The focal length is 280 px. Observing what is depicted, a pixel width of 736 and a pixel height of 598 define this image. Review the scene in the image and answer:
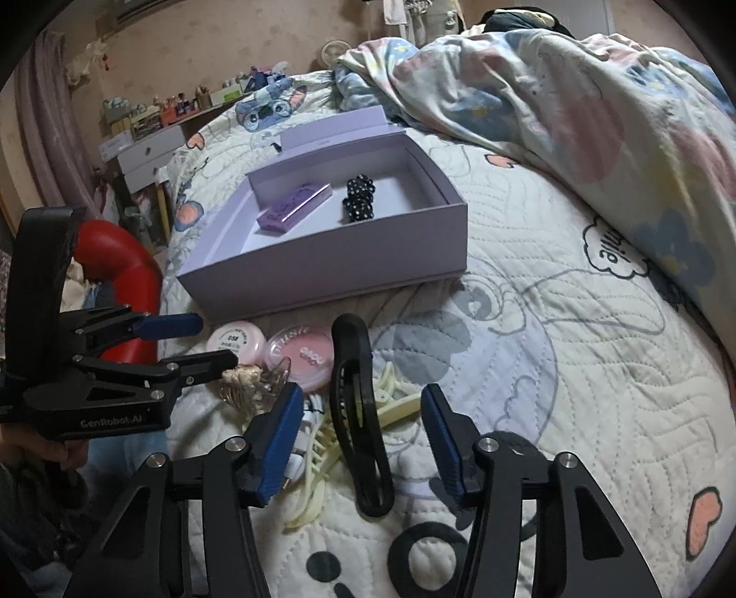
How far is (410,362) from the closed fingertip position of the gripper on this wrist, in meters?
0.055

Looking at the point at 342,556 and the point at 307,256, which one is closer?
the point at 342,556

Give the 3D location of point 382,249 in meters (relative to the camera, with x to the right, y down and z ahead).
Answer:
(0.012, -0.043, 0.183)

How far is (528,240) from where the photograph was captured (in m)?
0.225

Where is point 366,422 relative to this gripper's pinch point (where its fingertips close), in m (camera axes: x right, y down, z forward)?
(0.001, 0.016, 0.002)

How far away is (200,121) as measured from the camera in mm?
1059

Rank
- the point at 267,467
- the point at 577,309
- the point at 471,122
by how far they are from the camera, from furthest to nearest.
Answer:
1. the point at 471,122
2. the point at 577,309
3. the point at 267,467

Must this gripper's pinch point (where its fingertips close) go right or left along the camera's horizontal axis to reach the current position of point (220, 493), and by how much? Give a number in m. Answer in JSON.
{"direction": "left", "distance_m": 0.034}

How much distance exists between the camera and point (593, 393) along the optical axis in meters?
0.136

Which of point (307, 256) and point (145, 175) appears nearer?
point (307, 256)

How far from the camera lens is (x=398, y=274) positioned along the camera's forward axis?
0.654 ft

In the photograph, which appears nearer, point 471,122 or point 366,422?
point 366,422

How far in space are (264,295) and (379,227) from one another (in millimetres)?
100

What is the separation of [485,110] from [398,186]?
0.828 feet

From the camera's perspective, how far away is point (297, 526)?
4.60 inches

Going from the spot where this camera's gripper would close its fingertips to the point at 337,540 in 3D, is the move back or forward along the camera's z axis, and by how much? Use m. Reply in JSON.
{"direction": "back", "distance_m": 0.019}

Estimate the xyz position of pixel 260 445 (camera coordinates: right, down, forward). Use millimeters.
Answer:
(-29, 38, 71)

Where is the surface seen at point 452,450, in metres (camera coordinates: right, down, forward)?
(0.025, 0.039, 0.071)

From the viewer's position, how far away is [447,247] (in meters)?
0.184

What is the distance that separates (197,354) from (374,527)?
0.454 ft

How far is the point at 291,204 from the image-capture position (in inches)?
12.10

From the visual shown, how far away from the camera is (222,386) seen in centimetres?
15.9

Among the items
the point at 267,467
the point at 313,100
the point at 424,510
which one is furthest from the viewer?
the point at 313,100

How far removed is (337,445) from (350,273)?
0.114 metres

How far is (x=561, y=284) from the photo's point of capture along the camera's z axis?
0.631 ft

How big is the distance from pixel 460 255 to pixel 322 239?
0.314 feet

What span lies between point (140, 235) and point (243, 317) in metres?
1.632
